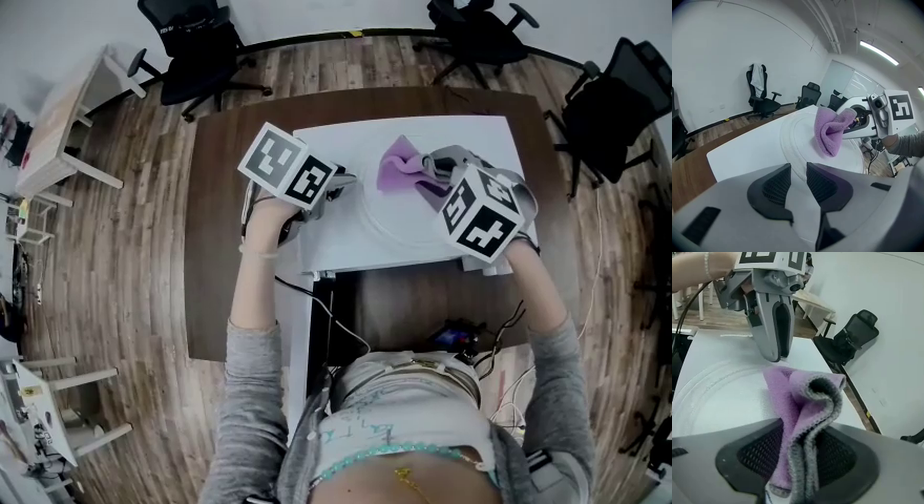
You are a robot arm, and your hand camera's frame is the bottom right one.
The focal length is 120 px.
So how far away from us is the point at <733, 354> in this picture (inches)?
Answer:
Approx. 6.9in.
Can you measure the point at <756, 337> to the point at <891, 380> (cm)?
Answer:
Approx. 176.3cm.
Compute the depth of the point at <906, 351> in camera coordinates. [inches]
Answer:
Approx. 42.7in.
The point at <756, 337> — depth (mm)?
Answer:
Approx. 151mm.
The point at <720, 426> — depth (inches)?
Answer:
Approx. 4.4in.
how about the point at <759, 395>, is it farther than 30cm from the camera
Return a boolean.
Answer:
False
